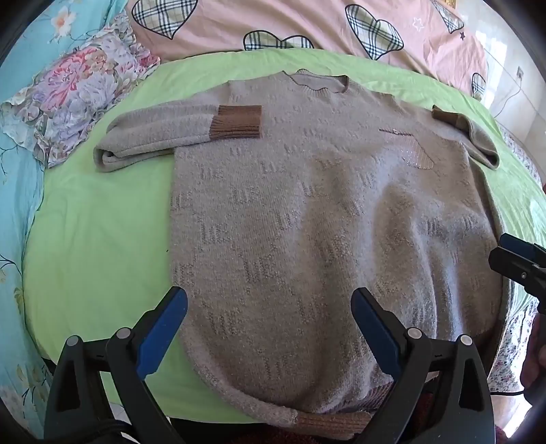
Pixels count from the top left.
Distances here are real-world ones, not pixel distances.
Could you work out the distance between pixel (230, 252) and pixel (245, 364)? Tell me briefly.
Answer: About 9cm.
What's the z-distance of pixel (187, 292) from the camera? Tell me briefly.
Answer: 14cm, roughly.
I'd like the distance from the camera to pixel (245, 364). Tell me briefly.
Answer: Its depth is about 12cm.
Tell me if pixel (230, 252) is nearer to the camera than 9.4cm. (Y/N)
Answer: N
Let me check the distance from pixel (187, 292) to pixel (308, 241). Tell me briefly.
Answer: 10cm
